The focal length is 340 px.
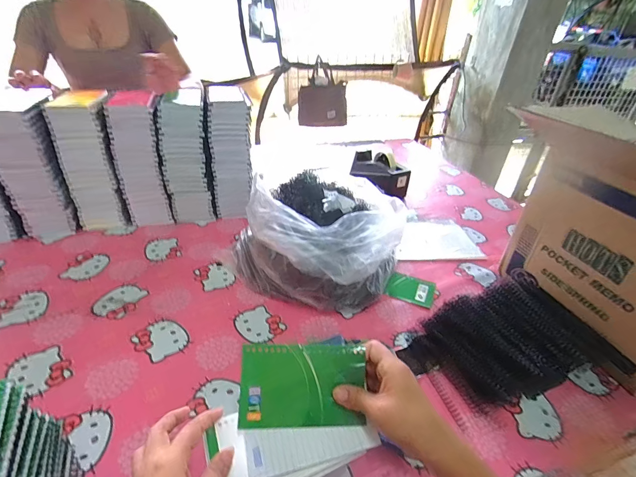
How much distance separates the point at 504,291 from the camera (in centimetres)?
60.7

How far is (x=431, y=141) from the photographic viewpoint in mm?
2619

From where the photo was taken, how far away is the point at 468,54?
2.148 metres

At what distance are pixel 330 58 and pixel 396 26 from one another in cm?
44.8

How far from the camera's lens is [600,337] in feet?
1.806

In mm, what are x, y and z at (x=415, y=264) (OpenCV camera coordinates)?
(218, 57, 769)

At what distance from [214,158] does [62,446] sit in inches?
23.40

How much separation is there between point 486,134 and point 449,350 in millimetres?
2012

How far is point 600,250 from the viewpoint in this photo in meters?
0.533

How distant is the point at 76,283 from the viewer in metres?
0.649

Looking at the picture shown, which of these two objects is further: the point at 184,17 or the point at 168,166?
the point at 184,17

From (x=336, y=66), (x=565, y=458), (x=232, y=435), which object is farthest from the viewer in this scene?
(x=336, y=66)

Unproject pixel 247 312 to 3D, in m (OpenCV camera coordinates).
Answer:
(-0.126, 0.132, 0.615)

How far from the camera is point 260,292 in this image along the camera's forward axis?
0.650 m

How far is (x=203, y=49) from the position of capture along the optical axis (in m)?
1.759

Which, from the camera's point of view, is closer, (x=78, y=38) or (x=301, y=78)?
(x=78, y=38)

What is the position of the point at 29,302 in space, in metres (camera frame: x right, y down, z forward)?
(-0.504, 0.112, 0.599)

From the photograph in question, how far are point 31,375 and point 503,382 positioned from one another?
67.3 centimetres

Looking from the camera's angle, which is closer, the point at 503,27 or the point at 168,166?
the point at 168,166

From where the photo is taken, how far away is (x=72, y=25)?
1049 mm

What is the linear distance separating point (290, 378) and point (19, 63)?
1.298m

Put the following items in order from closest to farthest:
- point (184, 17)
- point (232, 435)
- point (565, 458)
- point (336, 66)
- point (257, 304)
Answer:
point (232, 435), point (565, 458), point (257, 304), point (184, 17), point (336, 66)

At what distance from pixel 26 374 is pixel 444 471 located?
558mm
